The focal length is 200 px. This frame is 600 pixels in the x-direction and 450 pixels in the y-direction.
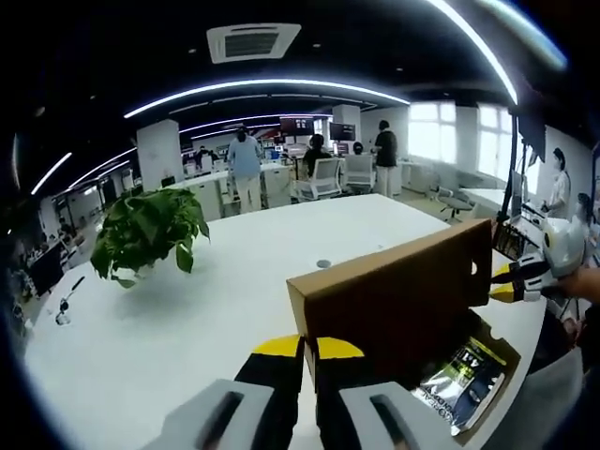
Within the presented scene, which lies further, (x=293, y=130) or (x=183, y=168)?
(x=183, y=168)

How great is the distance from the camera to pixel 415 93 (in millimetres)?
3327

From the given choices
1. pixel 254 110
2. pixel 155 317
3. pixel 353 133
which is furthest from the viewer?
pixel 254 110

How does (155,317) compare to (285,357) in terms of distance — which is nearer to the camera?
(285,357)

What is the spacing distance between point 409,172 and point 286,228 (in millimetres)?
4484

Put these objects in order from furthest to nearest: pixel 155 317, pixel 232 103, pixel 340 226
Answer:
1. pixel 232 103
2. pixel 340 226
3. pixel 155 317

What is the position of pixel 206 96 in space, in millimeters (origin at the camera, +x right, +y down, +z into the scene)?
(-2375, -3426, 3122)

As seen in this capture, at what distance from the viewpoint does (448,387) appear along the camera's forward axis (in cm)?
16.4

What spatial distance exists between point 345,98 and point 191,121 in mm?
4694

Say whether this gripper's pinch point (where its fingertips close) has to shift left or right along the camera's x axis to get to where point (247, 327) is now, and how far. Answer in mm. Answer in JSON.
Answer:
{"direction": "left", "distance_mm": 125}

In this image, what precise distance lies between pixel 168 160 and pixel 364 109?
19.697 feet

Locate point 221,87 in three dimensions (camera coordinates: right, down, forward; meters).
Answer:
(-1.863, -3.325, 2.879)

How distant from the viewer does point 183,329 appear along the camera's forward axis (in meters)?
0.350

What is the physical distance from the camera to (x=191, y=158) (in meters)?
4.857

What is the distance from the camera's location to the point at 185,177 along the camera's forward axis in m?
4.426

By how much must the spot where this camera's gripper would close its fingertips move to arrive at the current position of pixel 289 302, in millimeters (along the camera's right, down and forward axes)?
(-44, 81, 313)

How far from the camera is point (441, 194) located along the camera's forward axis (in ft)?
7.686

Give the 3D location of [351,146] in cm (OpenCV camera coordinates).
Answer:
(78.6, -185.7, 337.0)

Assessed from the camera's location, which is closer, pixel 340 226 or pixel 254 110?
pixel 340 226

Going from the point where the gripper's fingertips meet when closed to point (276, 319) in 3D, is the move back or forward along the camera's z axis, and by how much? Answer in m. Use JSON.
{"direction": "forward", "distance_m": 0.267}

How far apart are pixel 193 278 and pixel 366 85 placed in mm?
4921

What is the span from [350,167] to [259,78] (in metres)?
2.527

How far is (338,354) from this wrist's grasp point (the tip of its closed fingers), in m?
0.044

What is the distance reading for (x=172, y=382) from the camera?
0.760 feet

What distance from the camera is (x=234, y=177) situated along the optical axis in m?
2.490

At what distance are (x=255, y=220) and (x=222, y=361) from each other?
0.693 m

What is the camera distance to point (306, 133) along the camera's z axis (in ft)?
9.477
